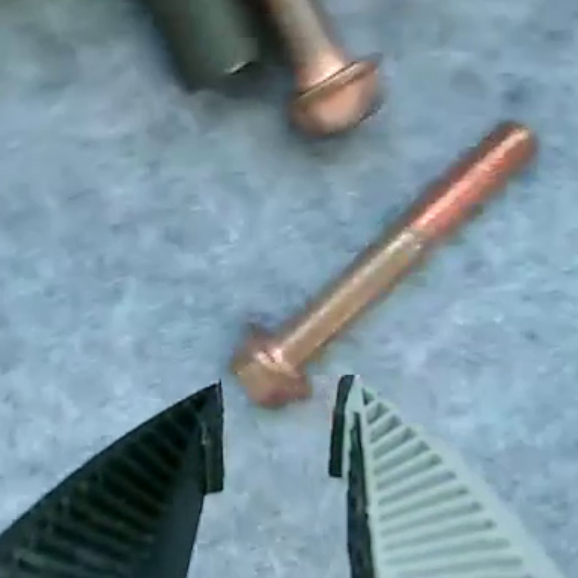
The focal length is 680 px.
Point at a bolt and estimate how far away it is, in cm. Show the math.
Pixel: (380, 264)
Opposite edges: (247, 395), (508, 122)
Apparent size = √((508 − 247)² + (395 − 122)²) = 378 px
Actual size ≈ 7.7 cm
Distance from the camera = focal length × actual size ÷ apparent size = 680 × 7.7 ÷ 378 = 13.9 cm
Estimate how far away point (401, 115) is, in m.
0.132
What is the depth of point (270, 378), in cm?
14.4
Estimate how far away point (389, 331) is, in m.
0.146
